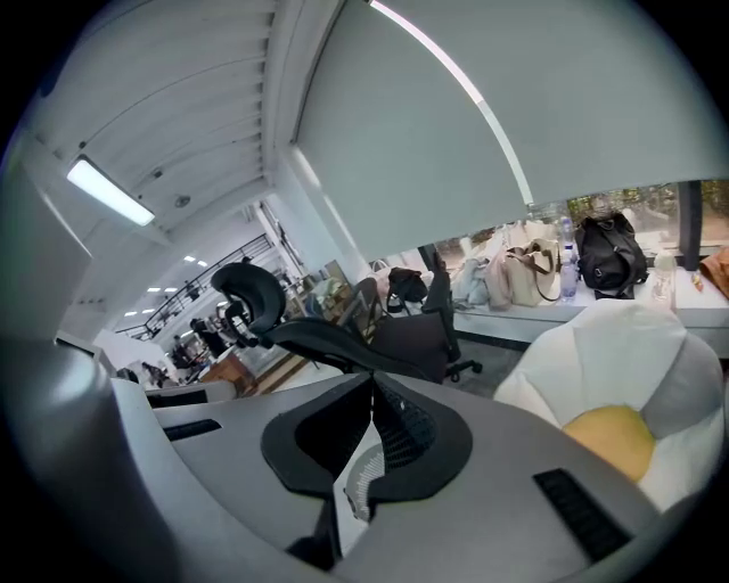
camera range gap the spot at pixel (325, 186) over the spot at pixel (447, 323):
1.110 metres
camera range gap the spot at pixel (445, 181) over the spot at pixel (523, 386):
0.402 metres
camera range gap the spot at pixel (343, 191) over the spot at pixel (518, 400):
1.188 metres
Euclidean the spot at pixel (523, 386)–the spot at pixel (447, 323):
0.369 metres
